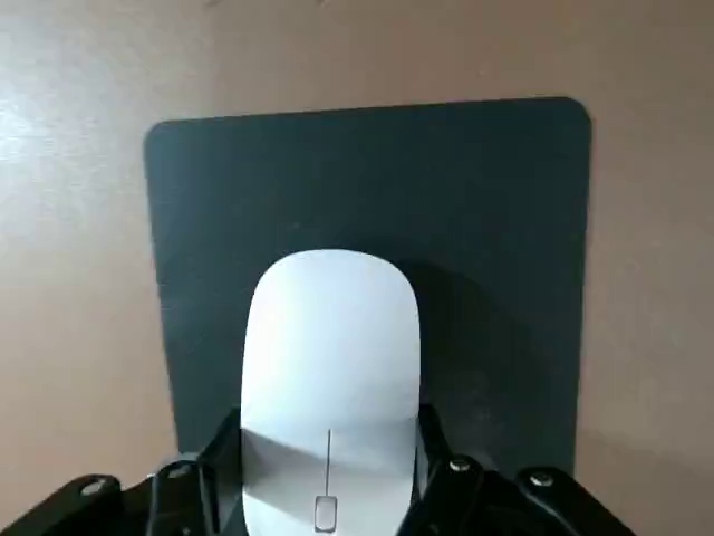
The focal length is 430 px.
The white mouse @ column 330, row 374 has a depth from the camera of 0.140 m.
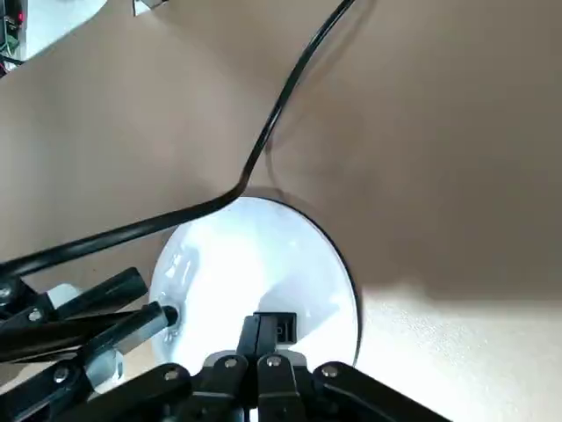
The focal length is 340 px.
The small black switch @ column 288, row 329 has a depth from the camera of 0.177 m.
